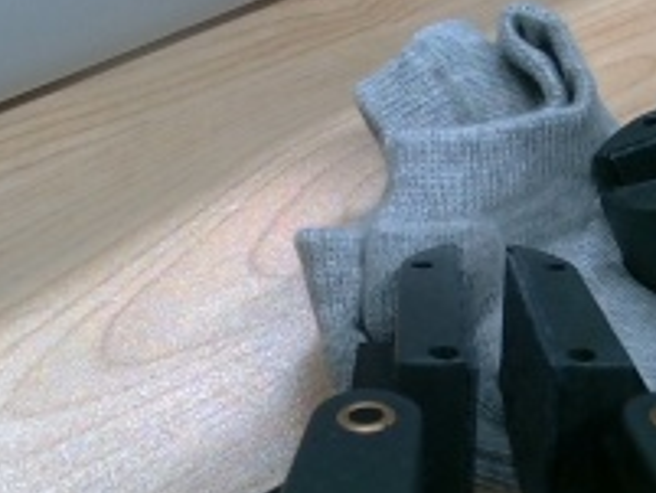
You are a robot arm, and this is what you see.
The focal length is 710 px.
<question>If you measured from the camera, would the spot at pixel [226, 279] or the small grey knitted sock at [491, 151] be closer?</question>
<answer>Pretty sure it's the small grey knitted sock at [491, 151].</answer>
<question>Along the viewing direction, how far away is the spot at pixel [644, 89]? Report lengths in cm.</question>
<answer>Estimated at 17.4cm.</answer>
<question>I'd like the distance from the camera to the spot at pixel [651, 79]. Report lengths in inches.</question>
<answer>7.0in.</answer>
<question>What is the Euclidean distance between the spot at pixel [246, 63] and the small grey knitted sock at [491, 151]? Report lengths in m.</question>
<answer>The distance is about 0.084m.</answer>
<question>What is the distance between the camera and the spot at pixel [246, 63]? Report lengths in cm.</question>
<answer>Roughly 16.6cm from the viewpoint.</answer>
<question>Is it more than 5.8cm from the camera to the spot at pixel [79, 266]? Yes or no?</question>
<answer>yes</answer>
